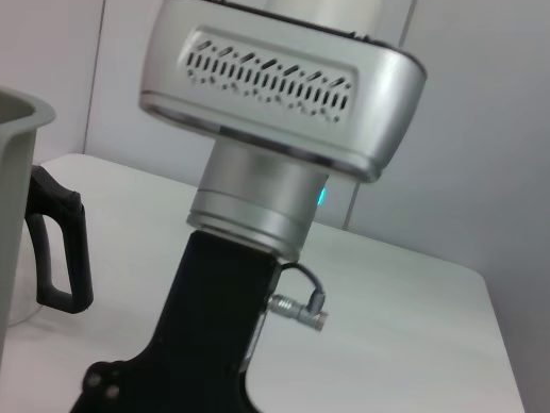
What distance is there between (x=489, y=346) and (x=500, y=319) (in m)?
0.219

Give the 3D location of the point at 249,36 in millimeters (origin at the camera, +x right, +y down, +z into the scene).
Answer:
(-9, -61, 236)

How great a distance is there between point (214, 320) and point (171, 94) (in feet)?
0.307

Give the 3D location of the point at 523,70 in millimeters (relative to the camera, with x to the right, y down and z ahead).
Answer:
(290, -158, 773)

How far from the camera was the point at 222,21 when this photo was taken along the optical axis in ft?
0.780

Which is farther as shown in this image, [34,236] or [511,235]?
[511,235]

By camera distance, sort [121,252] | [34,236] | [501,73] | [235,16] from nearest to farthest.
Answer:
1. [235,16]
2. [34,236]
3. [121,252]
4. [501,73]

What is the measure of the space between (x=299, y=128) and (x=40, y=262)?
308 millimetres

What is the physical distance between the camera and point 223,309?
0.876 feet

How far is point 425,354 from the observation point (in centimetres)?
59.5

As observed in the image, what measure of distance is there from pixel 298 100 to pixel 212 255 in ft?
0.253

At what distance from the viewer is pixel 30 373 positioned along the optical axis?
0.429 metres

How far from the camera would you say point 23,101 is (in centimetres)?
33.7

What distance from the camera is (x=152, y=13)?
858mm

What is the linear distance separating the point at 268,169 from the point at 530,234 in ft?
2.085

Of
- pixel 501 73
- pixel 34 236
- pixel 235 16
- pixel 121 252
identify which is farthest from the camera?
pixel 501 73

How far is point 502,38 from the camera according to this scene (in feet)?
2.528

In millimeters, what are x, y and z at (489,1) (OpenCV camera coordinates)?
(246, -235, 764)

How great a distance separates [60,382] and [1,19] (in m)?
0.413

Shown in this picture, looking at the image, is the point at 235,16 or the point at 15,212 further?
the point at 15,212

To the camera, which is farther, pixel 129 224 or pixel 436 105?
pixel 436 105

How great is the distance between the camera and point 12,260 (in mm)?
331

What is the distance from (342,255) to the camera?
779 millimetres
